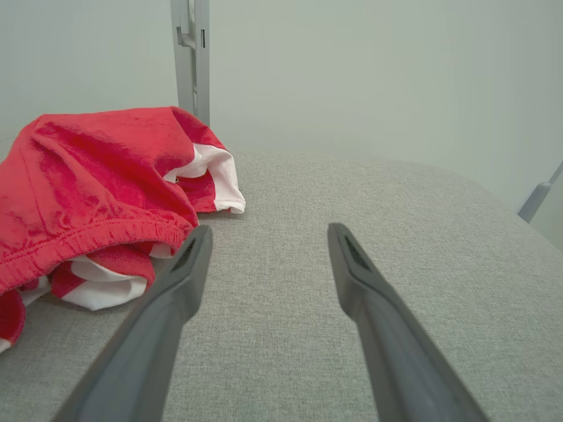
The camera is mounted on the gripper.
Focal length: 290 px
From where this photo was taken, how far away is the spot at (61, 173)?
I'd say 18.3 centimeters.
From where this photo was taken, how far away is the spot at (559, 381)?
I'd say 20.4 centimeters.
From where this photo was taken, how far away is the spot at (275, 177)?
I'd say 36.6 centimeters.
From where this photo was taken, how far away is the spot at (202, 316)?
I'd say 19.5 centimeters.
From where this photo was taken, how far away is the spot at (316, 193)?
I'd say 34.4 centimeters.
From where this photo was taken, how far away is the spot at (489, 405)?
I'd say 18.3 centimeters.
